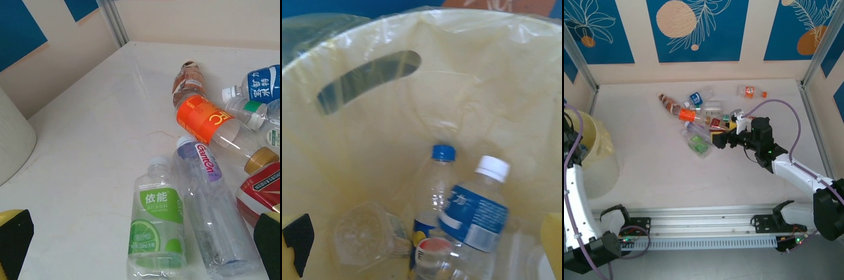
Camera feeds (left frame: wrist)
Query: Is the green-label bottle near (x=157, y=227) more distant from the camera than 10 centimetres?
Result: Yes
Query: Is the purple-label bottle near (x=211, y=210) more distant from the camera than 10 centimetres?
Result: Yes
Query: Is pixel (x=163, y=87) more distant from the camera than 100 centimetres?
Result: No
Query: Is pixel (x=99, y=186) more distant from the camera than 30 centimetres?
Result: Yes
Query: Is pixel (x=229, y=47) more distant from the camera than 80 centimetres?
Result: No
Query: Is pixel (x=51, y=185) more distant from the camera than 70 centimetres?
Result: No
